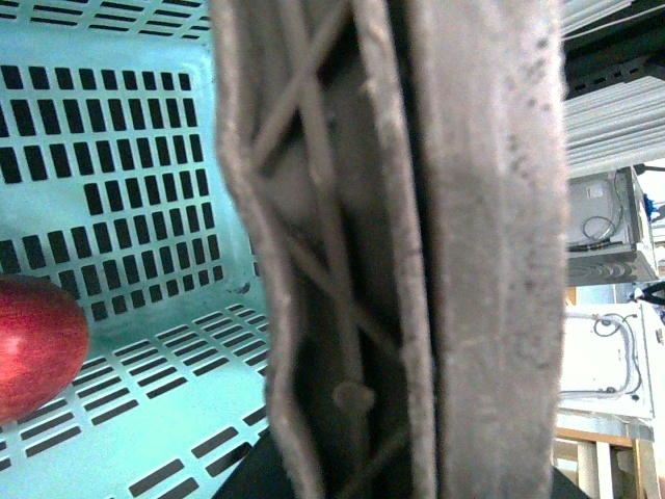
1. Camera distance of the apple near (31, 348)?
7.2 inches
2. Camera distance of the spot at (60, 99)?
9.8 inches
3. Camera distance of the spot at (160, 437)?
8.2 inches
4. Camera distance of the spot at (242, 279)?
13.8 inches
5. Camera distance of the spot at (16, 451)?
7.9 inches
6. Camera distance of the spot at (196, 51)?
11.8 inches
